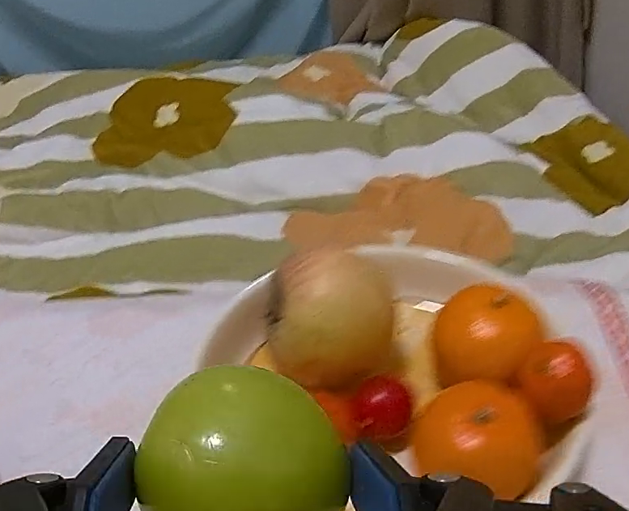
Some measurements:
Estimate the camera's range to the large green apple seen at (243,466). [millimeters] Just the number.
115
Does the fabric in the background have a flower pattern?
Yes, it does.
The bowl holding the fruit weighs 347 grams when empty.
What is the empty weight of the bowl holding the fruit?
347 grams
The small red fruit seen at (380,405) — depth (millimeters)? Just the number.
273
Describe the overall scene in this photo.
A gripper holds a shiny green fruit in front of a pale bowl containing orange citrus fruits, a small red fruit and a pale yellowish-red fruit. The bowl rests on a whitish cloth, and behind it is fabric with green and white stripes and large flower shapes.
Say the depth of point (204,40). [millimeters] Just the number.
1467
